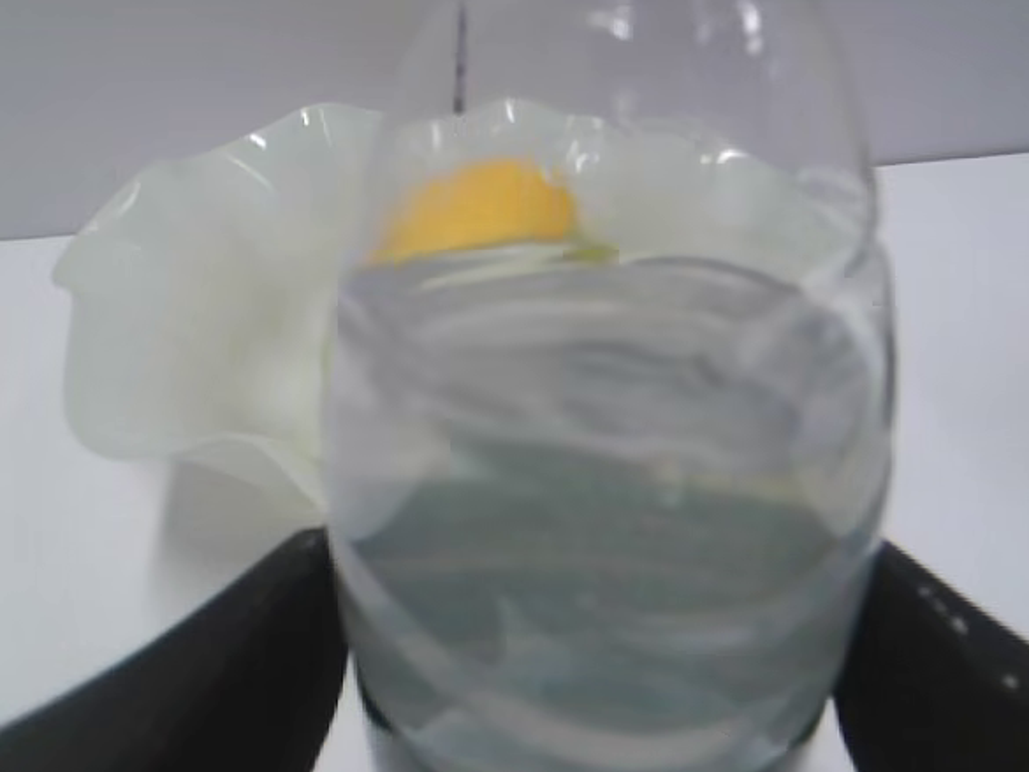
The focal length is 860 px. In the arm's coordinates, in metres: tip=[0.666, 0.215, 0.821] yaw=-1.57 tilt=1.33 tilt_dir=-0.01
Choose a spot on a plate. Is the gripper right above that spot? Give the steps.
Plate: pixel (196, 356)
Spot straight below the gripper: below the picture
Gap right in the picture ≈ -0.099 m
Gap up in the picture ≈ 0.109 m
Picture right, in the arm's axes = (cos(yaw), sin(yaw)) = (cos(-1.57), sin(-1.57)) = (0.001, -1.000)
Picture up, in the arm's axes = (-sin(yaw), cos(yaw)) = (1.000, 0.001)
Move = gap right · picture right + gap up · picture up = -0.099 · (0.001, -1.000) + 0.109 · (1.000, 0.001) = (0.109, 0.099) m
New position = tip + move = (0.666, 0.215) + (0.109, 0.099) = (0.775, 0.314) m
Length of the move = √(0.109² + 0.099²) = 0.147 m
Lined up (within 0.02 m)? 0.147 ≥ 0.02, so no
